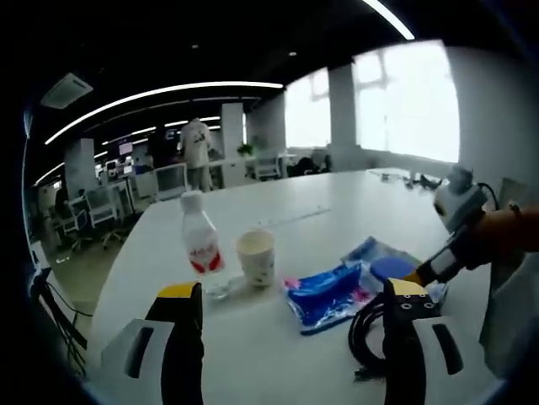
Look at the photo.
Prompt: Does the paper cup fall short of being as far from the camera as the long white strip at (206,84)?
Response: Yes.

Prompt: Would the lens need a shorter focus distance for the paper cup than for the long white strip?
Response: Yes.

